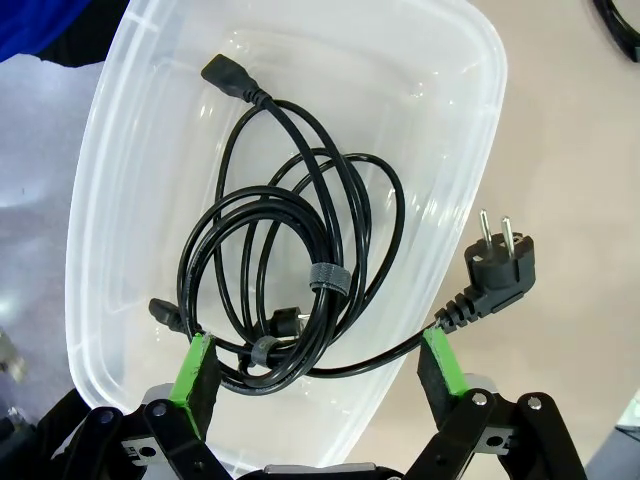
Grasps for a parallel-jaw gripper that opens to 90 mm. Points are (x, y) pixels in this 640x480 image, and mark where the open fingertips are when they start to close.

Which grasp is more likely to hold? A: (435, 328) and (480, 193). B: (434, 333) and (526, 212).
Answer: B

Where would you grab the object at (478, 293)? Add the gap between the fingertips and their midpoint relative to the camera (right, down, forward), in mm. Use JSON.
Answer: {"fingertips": [[419, 319], [530, 220]], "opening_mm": 81, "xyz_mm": [84, 13, 181]}

